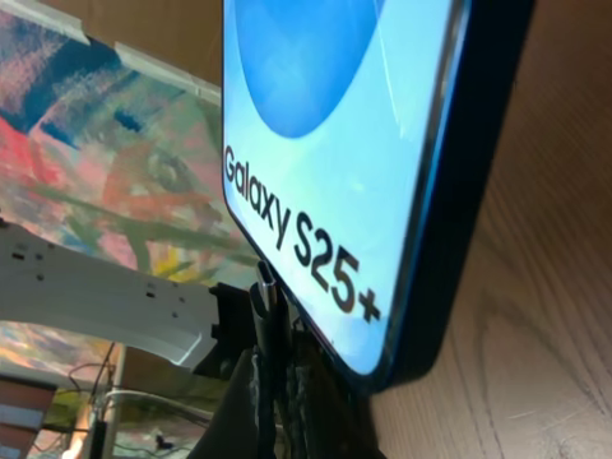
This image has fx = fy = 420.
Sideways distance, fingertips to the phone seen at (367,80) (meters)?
0.013 to the right
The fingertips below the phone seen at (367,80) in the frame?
yes
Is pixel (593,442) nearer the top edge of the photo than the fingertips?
no
